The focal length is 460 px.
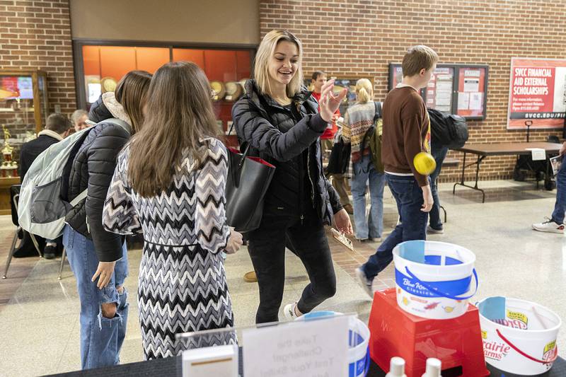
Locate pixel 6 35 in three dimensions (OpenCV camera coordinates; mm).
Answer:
(-3731, -2064, 6176)

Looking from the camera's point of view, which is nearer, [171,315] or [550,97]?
[171,315]

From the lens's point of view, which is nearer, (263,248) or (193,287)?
(193,287)

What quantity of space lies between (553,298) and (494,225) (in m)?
2.15

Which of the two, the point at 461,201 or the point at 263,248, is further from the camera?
the point at 461,201

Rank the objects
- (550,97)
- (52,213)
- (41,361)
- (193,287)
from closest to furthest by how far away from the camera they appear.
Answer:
(193,287) < (52,213) < (41,361) < (550,97)

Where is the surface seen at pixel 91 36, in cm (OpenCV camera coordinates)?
(-270, -214, 644)

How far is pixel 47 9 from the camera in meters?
6.21

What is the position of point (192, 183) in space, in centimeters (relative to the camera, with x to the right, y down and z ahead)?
(-29, -2, 145)

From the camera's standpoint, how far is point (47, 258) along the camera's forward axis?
442cm

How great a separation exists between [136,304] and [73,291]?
0.61 metres

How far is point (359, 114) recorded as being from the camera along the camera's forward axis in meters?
4.67

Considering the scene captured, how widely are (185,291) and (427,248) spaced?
2.57 feet

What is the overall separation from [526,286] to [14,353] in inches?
143

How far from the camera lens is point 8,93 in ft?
19.9

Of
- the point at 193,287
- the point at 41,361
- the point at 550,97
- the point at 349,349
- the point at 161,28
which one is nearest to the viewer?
the point at 349,349

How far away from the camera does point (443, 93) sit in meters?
8.04

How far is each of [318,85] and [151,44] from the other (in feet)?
9.30

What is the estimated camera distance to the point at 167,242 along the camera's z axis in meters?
1.50

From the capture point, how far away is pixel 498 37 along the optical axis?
8211mm

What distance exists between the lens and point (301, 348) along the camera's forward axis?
853 mm

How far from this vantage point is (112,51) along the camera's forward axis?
6828 millimetres

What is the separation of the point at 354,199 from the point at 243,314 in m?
2.17
